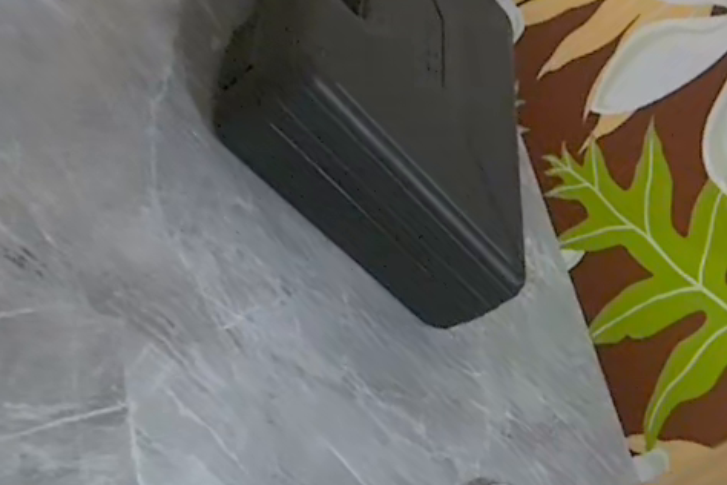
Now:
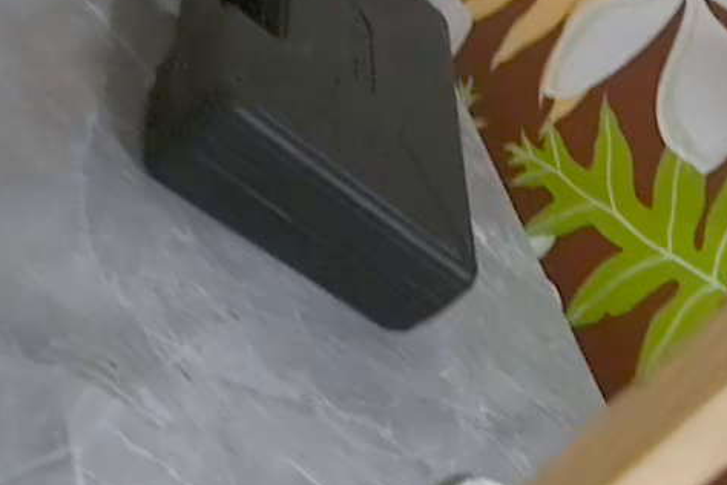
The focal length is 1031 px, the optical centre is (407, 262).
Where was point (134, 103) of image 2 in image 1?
[207, 63]
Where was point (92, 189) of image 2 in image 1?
[163, 144]
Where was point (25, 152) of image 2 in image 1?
[103, 97]
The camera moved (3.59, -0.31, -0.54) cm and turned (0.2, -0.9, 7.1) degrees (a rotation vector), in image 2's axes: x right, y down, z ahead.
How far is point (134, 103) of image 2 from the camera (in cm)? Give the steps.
Match in image 1: (207, 63)
Lens distortion: small, but non-square pixels can throw off triangulation
Depth: about 51.4 cm
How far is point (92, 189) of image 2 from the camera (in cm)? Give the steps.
Match in image 1: (163, 144)
Lens distortion: small, but non-square pixels can throw off triangulation
Depth: about 46.5 cm
